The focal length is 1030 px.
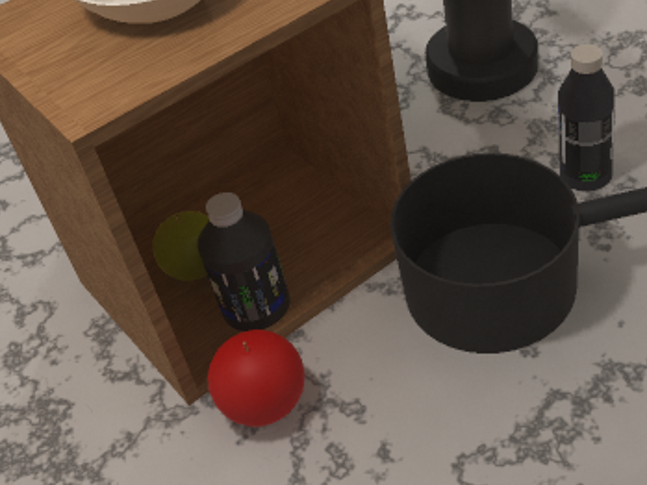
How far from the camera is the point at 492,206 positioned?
3.350 ft

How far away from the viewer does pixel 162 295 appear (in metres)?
1.036

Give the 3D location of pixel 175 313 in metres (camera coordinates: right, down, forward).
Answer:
(-0.142, 0.068, 1.016)

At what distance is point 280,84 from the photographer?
107.8 cm

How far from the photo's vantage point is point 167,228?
1010 millimetres

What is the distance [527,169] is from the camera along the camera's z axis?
968 millimetres

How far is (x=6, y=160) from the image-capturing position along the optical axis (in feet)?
4.114

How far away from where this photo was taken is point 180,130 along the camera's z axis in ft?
3.482

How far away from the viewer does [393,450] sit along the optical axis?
880mm

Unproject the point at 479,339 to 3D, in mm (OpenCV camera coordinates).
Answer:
(139, 87, 918)

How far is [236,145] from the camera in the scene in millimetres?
1117
